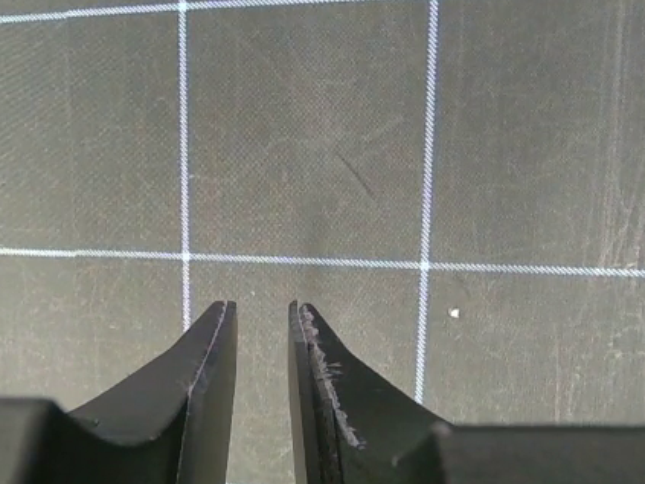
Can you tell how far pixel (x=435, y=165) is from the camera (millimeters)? ~246 mm
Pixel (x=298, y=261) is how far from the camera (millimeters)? ~259 mm
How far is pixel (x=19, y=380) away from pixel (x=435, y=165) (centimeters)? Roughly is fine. ~22 cm
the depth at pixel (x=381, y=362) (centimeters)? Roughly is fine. ~26 cm
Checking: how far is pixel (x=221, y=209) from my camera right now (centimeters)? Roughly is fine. ~26 cm
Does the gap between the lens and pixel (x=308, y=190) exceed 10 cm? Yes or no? yes
